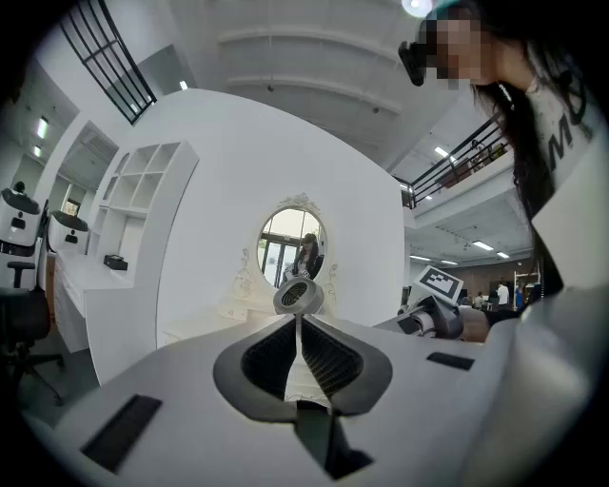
How far away from the viewer does the point at x=403, y=165 sit?
1) 3477 millimeters
2) 5480 millimeters
Answer: 1)
Compare the depth of the point at x=372, y=149 and the point at x=226, y=179. Which is farther?
1) the point at x=226, y=179
2) the point at x=372, y=149
Answer: 2)
I'd like to know which is nearer the camera: the point at x=365, y=267 or the point at x=319, y=145.
1) the point at x=365, y=267
2) the point at x=319, y=145
Answer: 1)
how far away is the point at x=267, y=293 from the camera in this shot
1) 797 millimeters
2) 411 millimeters
Answer: 1)
